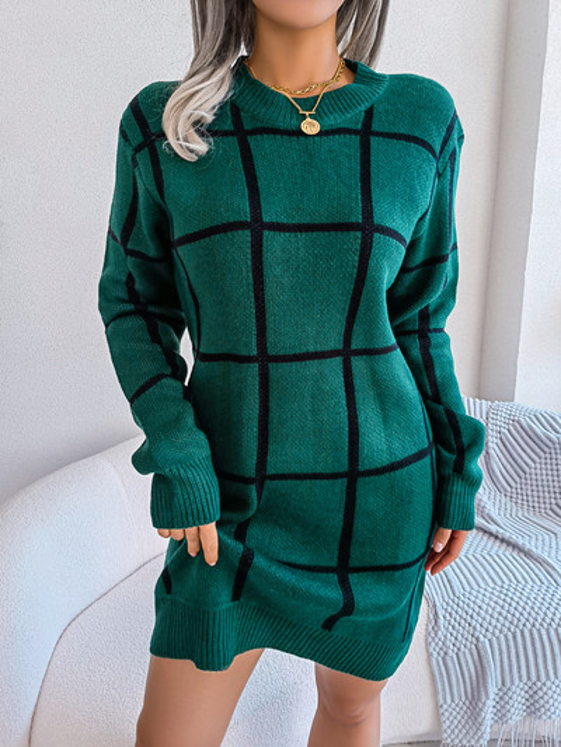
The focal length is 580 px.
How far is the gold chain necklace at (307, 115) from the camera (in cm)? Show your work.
Opposite edges: (247, 68), (346, 68)
Real size ≈ 12.9 cm
Size in the image = 346 - 247 = 99 px
Depth = focal length × real size / size in the image = 580 × 12.9 / 99 = 75.6 cm
